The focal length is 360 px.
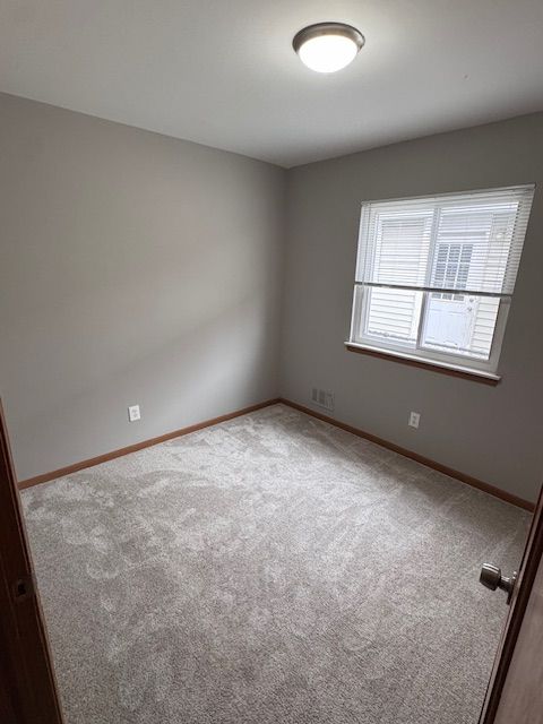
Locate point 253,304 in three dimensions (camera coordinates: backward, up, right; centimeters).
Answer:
(-344, 54, -17)

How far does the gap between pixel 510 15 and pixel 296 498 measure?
8.02 ft

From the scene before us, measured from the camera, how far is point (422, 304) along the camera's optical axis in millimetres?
2678

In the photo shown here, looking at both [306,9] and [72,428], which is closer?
[306,9]

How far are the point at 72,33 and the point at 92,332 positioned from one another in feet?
5.21

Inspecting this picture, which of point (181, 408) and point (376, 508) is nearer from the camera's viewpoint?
point (376, 508)

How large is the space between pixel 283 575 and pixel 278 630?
281mm

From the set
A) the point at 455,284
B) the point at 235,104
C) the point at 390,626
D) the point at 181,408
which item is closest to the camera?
the point at 390,626

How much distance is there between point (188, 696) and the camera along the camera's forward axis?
1263 mm

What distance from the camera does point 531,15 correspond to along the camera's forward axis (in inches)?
49.3

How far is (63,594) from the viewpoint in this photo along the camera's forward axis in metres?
1.63

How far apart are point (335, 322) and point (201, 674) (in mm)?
2564

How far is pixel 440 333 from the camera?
2.64m

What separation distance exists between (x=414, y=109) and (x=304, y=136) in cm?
75

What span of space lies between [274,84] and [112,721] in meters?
2.65

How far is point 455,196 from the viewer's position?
240 centimetres

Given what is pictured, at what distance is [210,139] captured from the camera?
2637 millimetres

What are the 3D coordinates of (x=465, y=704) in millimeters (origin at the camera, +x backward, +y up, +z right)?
(-1263, -1186, 672)

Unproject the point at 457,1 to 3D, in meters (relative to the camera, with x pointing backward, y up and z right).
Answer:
(-1.20, 1.18, 0.61)

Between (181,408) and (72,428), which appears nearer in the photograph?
(72,428)

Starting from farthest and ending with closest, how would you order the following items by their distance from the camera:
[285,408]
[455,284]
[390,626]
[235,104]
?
[285,408], [455,284], [235,104], [390,626]

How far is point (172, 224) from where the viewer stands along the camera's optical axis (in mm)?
2723

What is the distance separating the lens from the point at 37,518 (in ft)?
6.87
